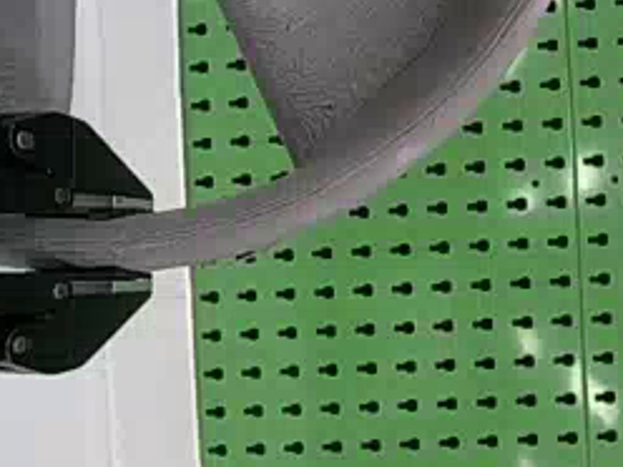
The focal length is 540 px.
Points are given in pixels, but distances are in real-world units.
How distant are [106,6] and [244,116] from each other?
0.218 m

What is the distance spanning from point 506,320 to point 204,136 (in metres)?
0.453

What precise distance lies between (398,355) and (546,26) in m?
0.459

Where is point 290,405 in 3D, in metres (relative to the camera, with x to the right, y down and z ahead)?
(-0.026, 0.222, 0.701)

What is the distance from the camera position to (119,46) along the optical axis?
0.716 m

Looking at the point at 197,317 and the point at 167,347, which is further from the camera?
the point at 197,317

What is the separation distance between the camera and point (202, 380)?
0.719 metres

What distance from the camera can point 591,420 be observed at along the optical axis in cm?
64.1

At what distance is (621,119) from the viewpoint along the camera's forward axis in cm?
64.6

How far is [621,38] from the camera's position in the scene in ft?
2.127

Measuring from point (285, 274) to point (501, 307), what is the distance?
278mm

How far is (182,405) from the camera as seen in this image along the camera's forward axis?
681mm

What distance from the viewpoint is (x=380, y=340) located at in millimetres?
685

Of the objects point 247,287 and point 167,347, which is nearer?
point 167,347

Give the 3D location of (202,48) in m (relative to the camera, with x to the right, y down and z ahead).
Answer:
(-0.140, -0.240, 0.728)

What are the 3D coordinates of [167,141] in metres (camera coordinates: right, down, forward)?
(-0.179, -0.115, 0.708)

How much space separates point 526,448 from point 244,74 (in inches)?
23.60

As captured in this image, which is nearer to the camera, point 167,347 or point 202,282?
point 167,347

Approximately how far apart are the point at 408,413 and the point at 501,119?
0.392 meters

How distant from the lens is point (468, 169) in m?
0.677

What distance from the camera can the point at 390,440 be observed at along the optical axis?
679mm
